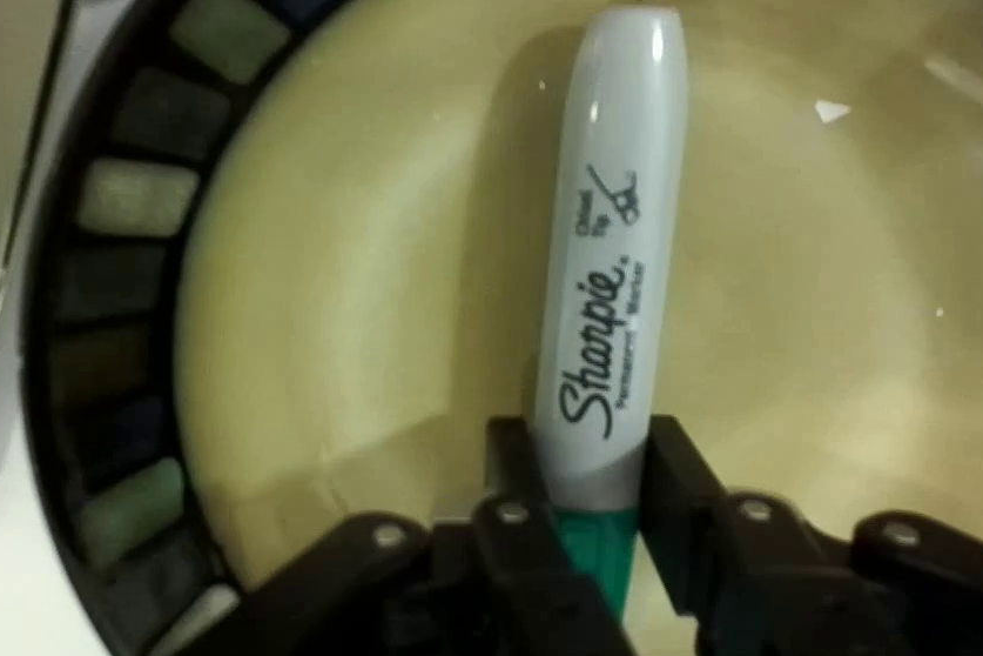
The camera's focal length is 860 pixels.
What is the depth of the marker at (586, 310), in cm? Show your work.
Actual span ≈ 2.0 cm
Opposite edges: (544, 306), (662, 319)
Span in pixels = √((662 - 544)² + (319 - 306)²) = 119 px
Depth = focal length · actual span / span in pixels = 860 · 2.0 / 119 = 14.5 cm
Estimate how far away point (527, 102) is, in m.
0.15
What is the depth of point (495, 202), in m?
0.15
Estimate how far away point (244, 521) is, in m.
0.16
